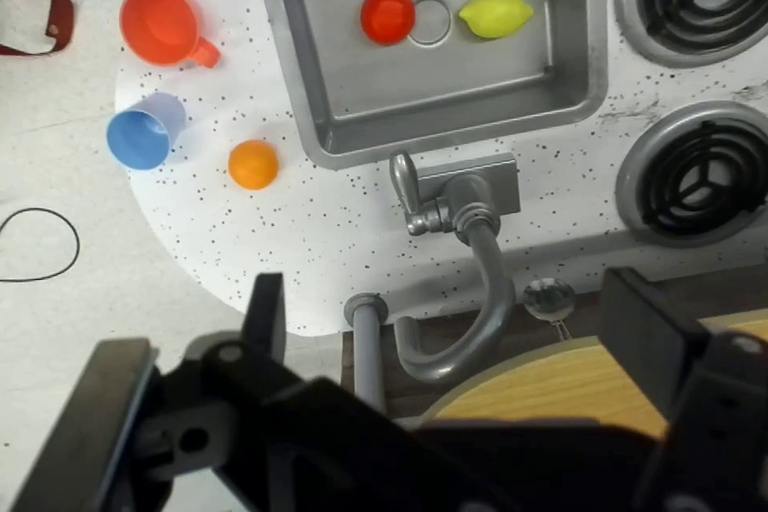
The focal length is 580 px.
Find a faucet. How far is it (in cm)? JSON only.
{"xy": [468, 200], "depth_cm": 44.6}
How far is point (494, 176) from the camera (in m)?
0.474
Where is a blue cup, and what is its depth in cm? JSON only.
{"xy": [146, 125], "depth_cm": 45.4}
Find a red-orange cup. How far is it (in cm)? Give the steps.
Position in the image: (160, 25)
Edges: (131, 50), (198, 14)
Size in pixels = √((198 - 131)² + (50 - 14)²) = 76 px
True size ≈ 5.7 cm
Depth = focal length · true size / size in pixels = 580 · 5.7 / 76 = 43.5 cm
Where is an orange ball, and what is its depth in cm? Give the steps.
Position in the image: (252, 167)
Edges: (228, 164), (278, 164)
Size in pixels = 278 - 228 = 50 px
True size ≈ 4.1 cm
Depth = focal length · true size / size in pixels = 580 · 4.1 / 50 = 47.6 cm
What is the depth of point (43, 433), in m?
1.448
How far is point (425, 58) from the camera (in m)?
0.517
